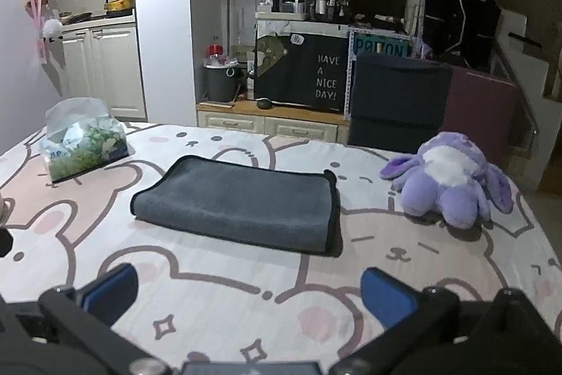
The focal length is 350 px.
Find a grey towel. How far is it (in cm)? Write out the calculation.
Location: (280, 210)
Opposite edges: (140, 192), (339, 214)
Span in the image = sqrt((339 - 140)^2 + (214 - 192)^2) = 200 px
True span ≈ 30.3 cm
Depth = focal length * true span / span in the image = 350 * 30.3 / 200 = 53.0 cm
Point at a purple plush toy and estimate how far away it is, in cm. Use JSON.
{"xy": [450, 176], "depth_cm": 48.5}
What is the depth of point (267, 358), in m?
0.32
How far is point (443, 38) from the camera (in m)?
1.62
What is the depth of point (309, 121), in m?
2.19
